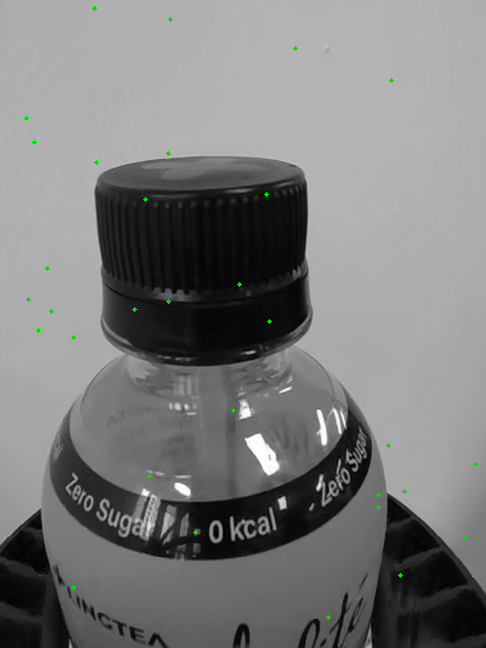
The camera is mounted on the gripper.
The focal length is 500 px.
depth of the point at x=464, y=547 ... 0.654 m.
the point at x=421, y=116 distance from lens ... 0.348 m.
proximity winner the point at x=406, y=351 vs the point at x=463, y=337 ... The point at x=406, y=351.
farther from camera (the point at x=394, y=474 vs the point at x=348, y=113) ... The point at x=394, y=474.
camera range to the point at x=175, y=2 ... 0.216 m.
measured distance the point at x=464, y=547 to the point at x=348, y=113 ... 0.591 m.
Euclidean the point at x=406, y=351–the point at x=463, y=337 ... 0.100 m.
